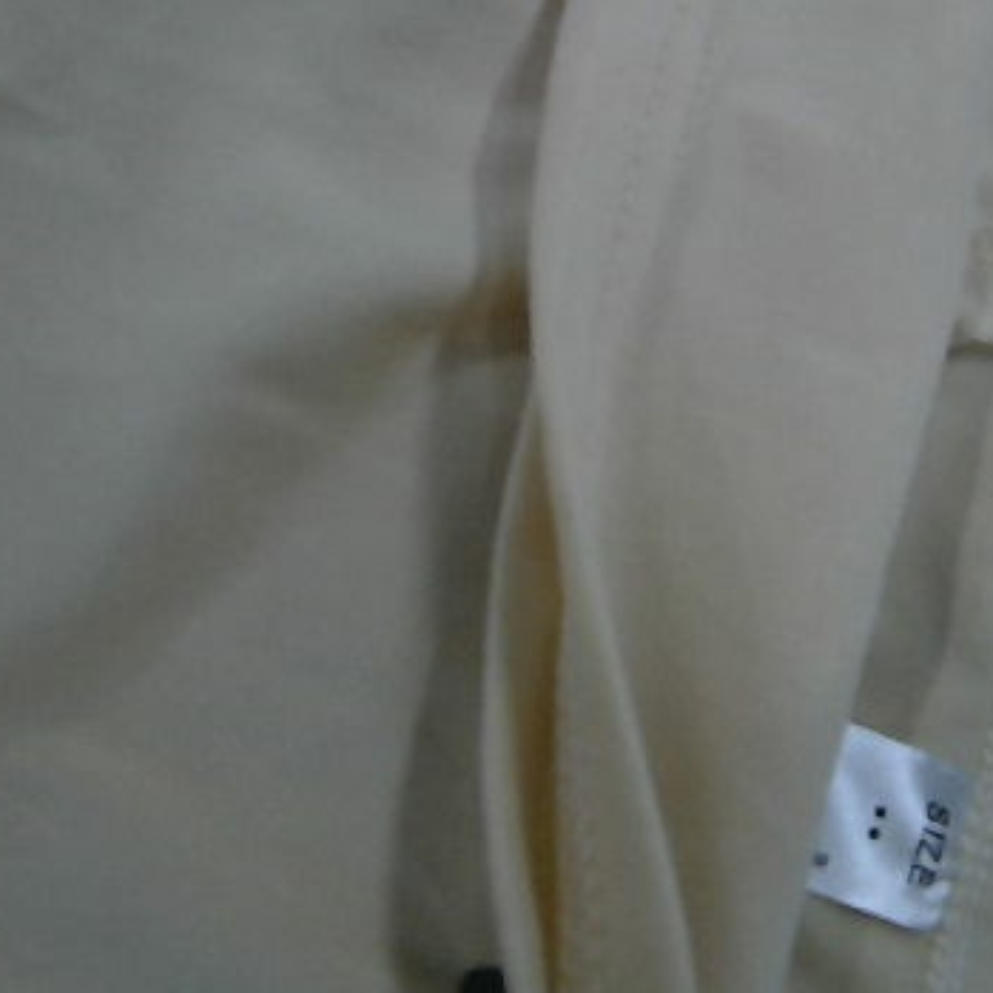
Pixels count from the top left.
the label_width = 1.7 cm.
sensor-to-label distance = 16.6 cm.
